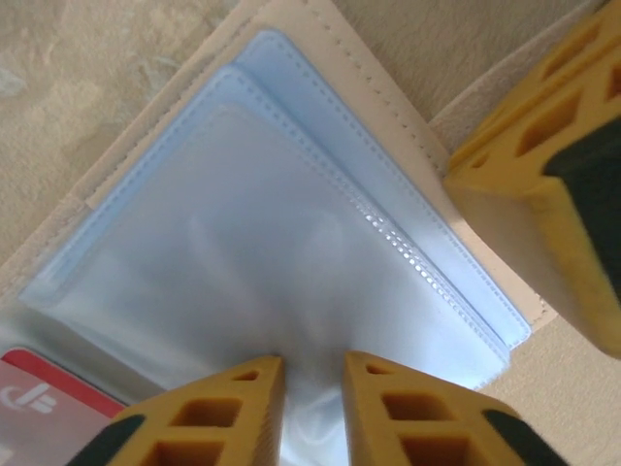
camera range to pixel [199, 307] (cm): 8.2
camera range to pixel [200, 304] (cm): 8.2
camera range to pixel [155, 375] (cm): 8.8
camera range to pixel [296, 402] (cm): 9.7
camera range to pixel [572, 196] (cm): 4.1
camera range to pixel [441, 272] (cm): 9.0
